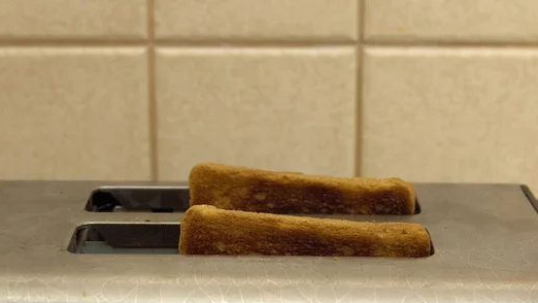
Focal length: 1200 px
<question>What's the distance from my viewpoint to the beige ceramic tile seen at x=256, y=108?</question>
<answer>61.6 cm</answer>
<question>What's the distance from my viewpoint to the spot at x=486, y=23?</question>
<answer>60.1 cm</answer>
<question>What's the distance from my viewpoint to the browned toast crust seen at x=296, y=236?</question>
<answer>47.3 cm</answer>
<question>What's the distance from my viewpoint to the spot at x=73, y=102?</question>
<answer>61.8 cm</answer>
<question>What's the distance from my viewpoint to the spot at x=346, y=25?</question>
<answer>60.3 cm</answer>
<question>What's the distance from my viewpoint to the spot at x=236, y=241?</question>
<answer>47.3 cm</answer>
